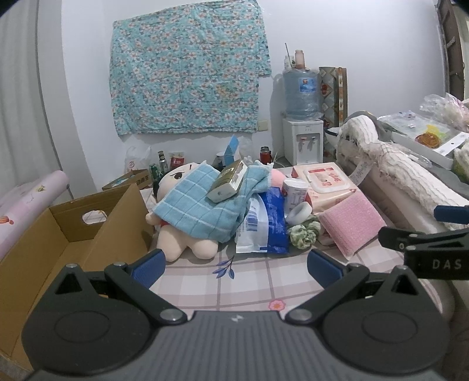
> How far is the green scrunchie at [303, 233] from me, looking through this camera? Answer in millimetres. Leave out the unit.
325
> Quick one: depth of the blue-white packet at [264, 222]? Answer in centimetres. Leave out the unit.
33.2
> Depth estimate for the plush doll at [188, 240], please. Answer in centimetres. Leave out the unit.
34.5
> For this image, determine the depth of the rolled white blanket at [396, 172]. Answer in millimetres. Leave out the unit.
316
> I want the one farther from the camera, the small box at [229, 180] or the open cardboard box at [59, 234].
open cardboard box
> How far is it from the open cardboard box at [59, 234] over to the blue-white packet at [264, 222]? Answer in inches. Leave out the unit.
20.6
